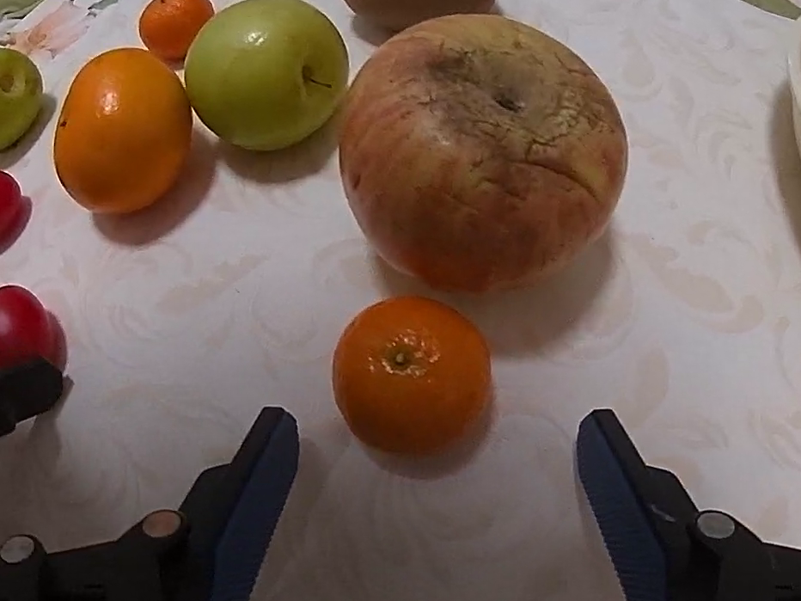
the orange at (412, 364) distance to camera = 0.108 m
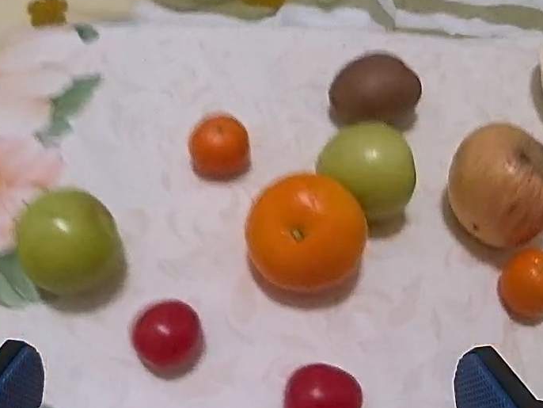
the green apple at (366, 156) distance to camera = 0.241 m
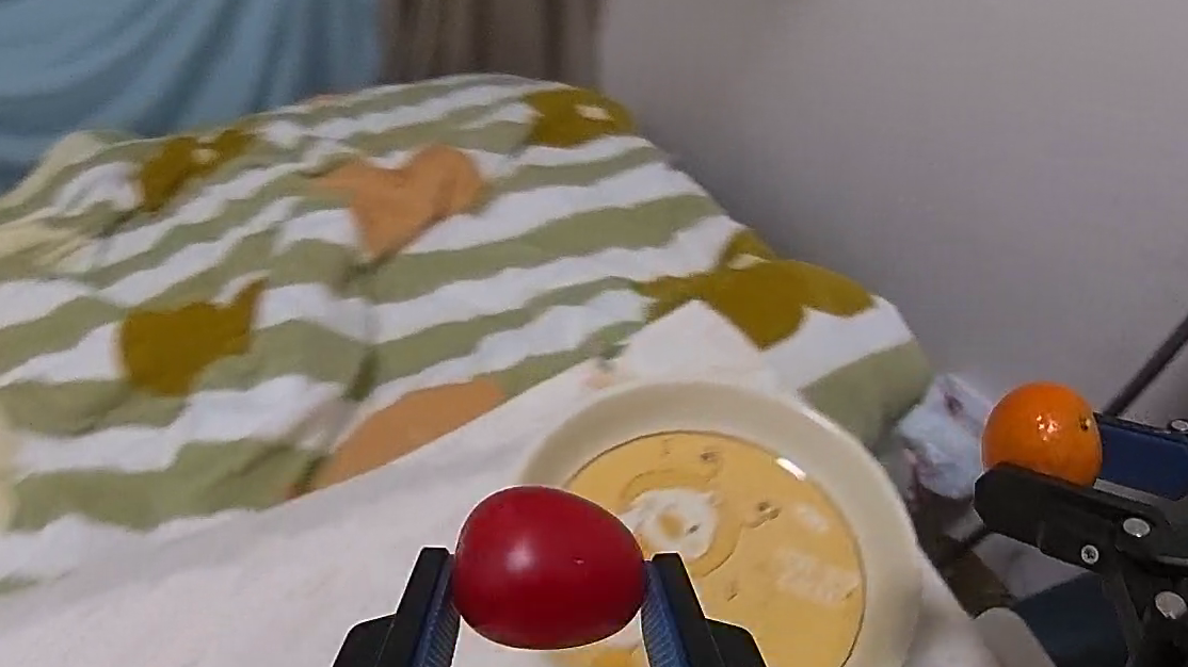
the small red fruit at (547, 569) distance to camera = 0.104 m
